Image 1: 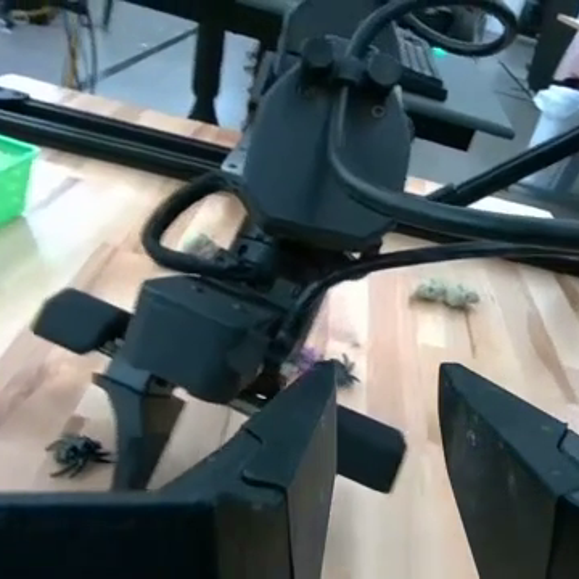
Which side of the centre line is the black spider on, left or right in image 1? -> Left
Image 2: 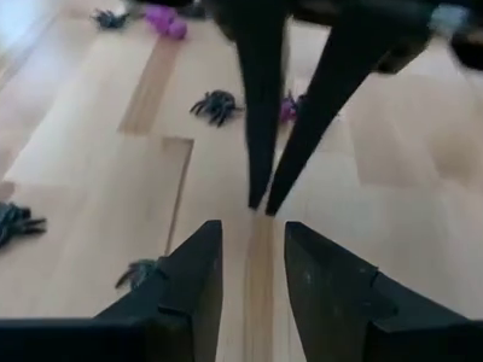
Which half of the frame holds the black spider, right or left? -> Left
